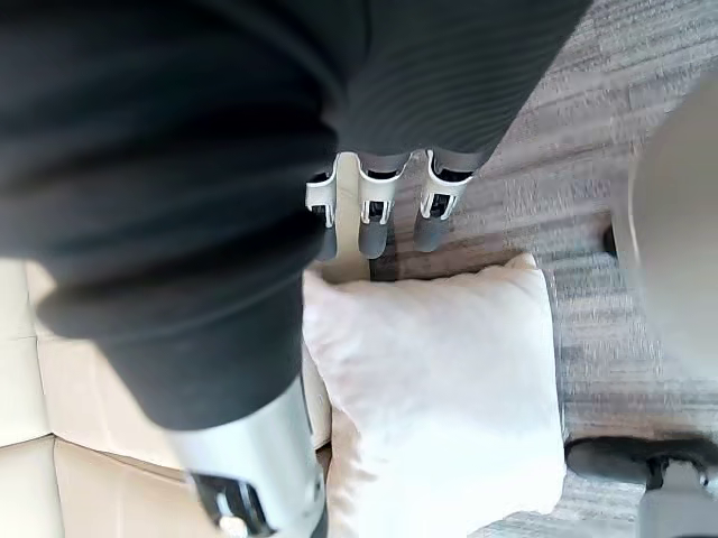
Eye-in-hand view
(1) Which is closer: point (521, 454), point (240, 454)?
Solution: Closer: point (240, 454)
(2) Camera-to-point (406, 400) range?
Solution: Close to 382 millimeters.
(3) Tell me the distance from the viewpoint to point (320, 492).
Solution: I'd say 84 millimeters.
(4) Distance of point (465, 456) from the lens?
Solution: 415 millimeters.
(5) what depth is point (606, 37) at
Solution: Close to 474 millimeters.
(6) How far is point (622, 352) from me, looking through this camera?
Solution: Depth: 487 millimeters.
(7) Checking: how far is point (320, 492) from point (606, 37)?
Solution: I'd say 674 millimeters.
